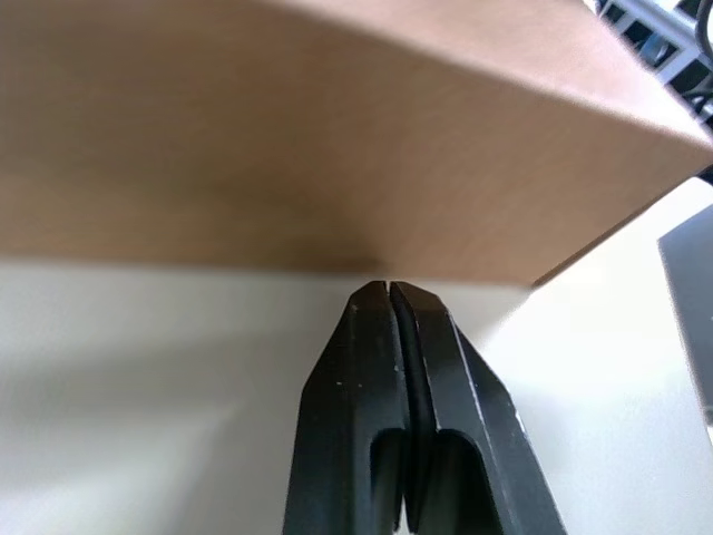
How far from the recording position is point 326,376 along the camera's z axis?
0.067m

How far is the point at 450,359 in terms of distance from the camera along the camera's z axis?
6.7 cm

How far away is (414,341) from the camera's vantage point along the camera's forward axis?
70 mm

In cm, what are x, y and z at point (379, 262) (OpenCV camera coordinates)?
(0.5, -0.2, 10.0)

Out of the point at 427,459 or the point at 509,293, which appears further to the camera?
the point at 509,293

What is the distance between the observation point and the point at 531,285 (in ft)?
0.445

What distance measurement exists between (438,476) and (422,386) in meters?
0.012

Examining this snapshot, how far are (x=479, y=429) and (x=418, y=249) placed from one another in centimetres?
4.8

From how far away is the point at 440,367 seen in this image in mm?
65

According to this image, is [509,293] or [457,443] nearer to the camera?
[457,443]

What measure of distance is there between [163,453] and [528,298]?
106 mm

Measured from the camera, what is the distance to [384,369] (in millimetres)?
65

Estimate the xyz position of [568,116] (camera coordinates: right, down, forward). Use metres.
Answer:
(0.035, -0.025, 0.071)

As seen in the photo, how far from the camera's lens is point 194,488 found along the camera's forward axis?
0.075 m

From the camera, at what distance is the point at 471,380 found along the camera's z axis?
0.065 metres

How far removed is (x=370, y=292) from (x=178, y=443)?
43 millimetres

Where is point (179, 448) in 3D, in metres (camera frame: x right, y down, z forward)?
(-0.031, 0.031, 0.077)

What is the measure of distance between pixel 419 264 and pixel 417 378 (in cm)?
4.5

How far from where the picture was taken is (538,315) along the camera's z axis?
0.429 ft

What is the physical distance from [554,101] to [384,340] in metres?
0.046
